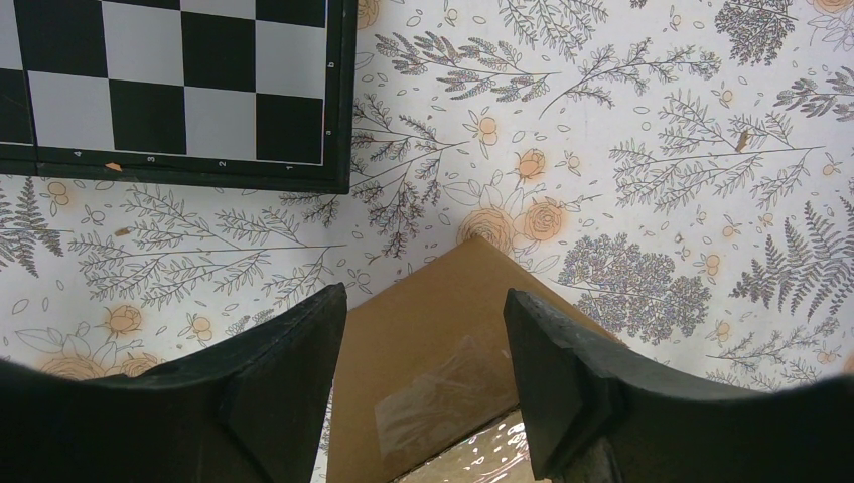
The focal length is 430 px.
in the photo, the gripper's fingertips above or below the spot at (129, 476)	above
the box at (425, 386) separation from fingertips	4 cm
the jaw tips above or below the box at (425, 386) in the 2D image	above
